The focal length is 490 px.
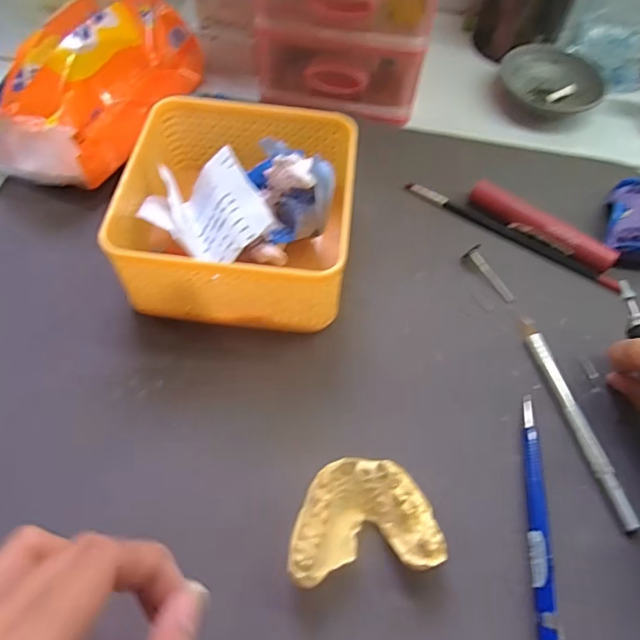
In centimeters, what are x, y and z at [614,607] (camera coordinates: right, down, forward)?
(14.5, 14.1, 24.1)

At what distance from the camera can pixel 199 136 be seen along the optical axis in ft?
1.117

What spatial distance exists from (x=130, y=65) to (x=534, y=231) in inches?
12.68

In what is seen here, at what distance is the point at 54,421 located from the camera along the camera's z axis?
0.307 meters

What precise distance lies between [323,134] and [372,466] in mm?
216

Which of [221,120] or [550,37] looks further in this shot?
[550,37]

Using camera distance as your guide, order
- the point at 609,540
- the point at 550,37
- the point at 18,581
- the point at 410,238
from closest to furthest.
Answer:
the point at 18,581 → the point at 609,540 → the point at 410,238 → the point at 550,37

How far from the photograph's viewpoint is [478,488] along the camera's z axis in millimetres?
268

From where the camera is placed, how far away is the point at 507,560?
0.817ft

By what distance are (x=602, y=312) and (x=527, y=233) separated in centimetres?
7.3

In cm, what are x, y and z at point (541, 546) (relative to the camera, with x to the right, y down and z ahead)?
(10.9, 11.2, 24.3)

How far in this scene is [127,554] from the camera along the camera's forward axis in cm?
16.8

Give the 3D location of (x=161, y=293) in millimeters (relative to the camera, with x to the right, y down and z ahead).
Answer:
(-91, -15, 281)

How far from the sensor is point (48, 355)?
0.318 meters

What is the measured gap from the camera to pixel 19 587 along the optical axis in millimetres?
158

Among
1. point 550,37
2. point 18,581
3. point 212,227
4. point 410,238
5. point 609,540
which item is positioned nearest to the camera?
point 18,581

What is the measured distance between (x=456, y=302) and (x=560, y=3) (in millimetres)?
309

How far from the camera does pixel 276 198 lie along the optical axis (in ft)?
1.013

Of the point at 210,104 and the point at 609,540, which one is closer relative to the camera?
the point at 609,540

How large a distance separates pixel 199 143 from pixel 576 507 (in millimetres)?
326

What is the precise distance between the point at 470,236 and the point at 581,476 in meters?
0.171

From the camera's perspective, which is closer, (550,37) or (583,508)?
(583,508)

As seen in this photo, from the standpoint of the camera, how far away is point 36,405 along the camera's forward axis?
12.13 inches
